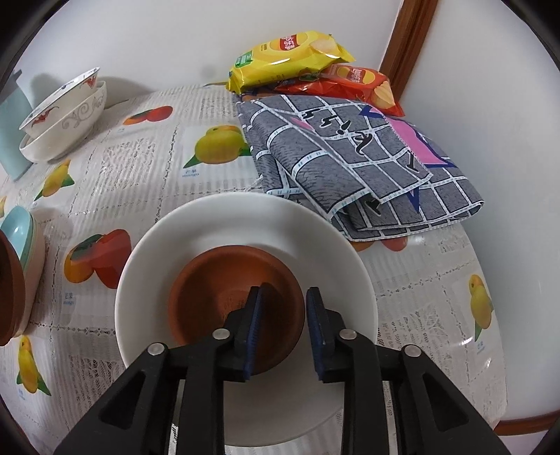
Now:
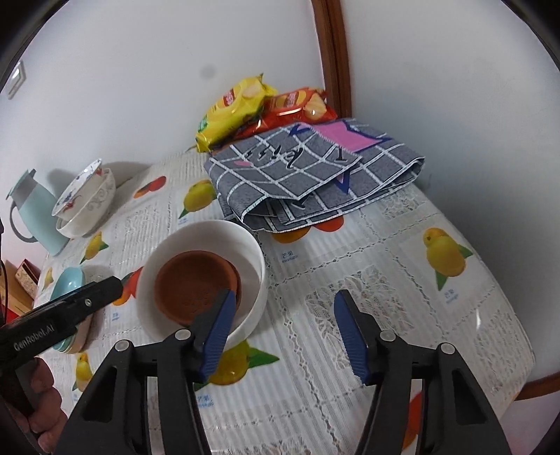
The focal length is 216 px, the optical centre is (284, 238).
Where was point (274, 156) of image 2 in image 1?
[341, 130]
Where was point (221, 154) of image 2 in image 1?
[271, 100]
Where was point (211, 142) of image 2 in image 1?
[247, 84]
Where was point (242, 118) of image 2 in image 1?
[299, 70]
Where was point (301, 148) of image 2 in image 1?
[370, 134]
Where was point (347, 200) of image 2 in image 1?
[417, 219]
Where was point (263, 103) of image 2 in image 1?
[329, 64]
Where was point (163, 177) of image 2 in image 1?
[169, 108]
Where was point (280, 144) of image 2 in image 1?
[349, 119]
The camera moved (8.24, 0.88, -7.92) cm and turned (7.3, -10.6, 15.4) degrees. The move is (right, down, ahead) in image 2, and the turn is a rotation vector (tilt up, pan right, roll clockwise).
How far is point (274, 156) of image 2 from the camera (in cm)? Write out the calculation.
In image 1: (341, 130)
Lens distortion: too large to triangulate
Depth by eye ≈ 28.3 cm
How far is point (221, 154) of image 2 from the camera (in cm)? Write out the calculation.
In image 1: (271, 100)
Lens distortion: too large to triangulate
Depth by eye ≈ 29.7 cm
